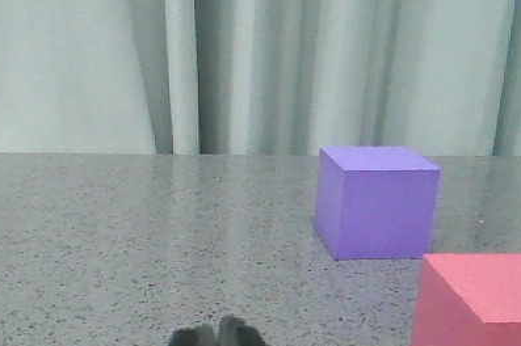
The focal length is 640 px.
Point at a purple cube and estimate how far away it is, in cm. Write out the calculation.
Pixel: (377, 192)
Edges: (316, 202), (435, 202)
Size in the image = 435 - 316 = 119 px
Real size: about 7.9 cm
Distance = focal length * real size / size in the image = 640 * 7.9 / 119 = 42.5 cm
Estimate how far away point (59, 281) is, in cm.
37.2
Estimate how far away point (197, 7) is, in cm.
63.3
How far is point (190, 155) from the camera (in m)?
0.653
